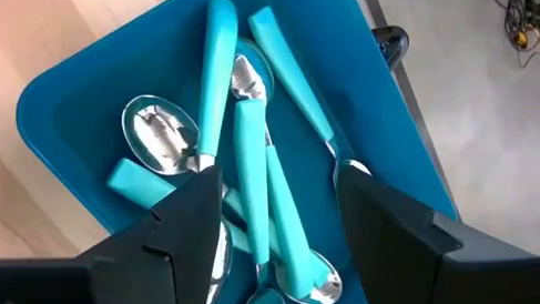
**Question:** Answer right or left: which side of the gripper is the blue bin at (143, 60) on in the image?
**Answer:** left

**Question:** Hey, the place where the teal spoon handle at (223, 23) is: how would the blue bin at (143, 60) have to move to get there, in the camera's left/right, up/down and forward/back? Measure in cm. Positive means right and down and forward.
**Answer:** 4.8, -2.3, 0.4

